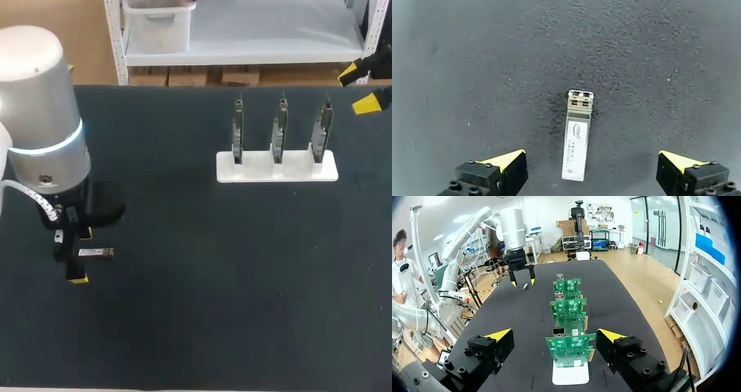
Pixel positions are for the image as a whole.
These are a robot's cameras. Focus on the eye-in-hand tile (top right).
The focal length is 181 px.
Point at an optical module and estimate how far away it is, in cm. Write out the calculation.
Position in the image: (578, 146)
Edge pixels: (565, 134), (588, 136)
Size in pixels = √((588 − 565)² + (136 − 134)²) = 23 px
Real size ≈ 1.3 cm
Distance from the camera = focal length × real size ÷ size in pixels = 181 × 1.3 ÷ 23 = 10.2 cm
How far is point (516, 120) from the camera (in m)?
0.102
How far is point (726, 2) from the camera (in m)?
0.109
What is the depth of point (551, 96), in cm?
10.4
